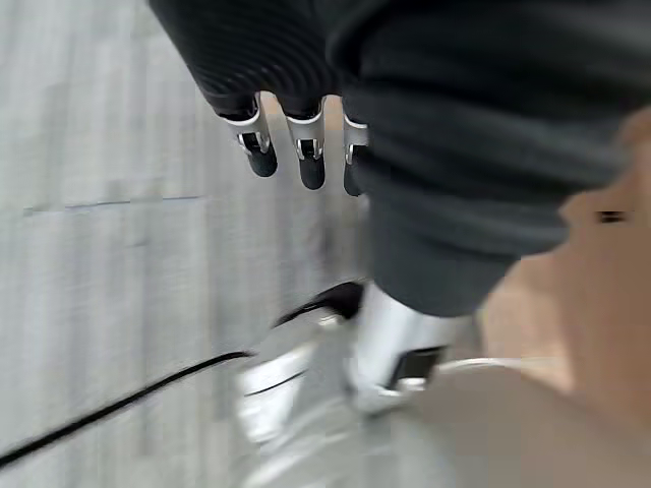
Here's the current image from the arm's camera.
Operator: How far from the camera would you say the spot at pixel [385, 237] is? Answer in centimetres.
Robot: 6.7 centimetres.
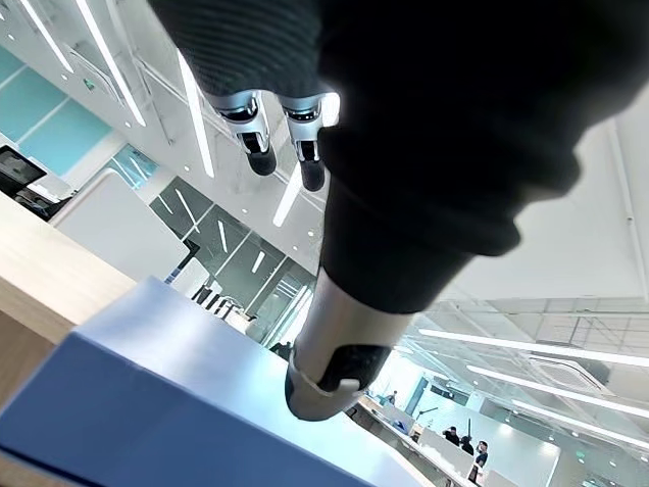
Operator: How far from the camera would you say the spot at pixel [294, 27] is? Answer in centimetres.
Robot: 7.6 centimetres.
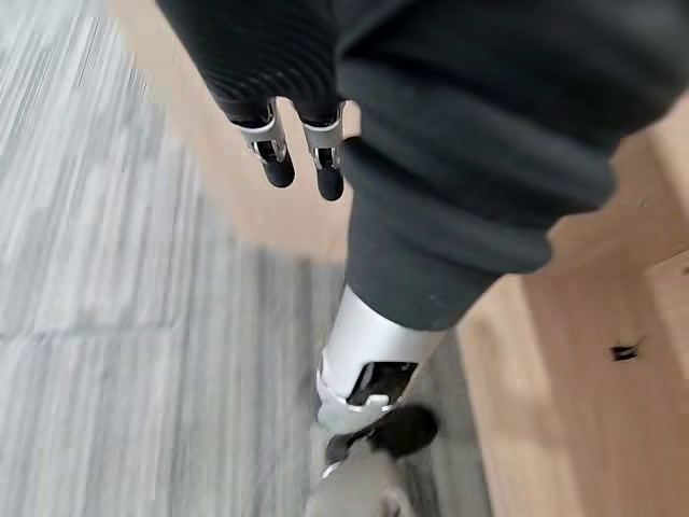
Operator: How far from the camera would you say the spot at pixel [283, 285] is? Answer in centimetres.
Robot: 64.8 centimetres.
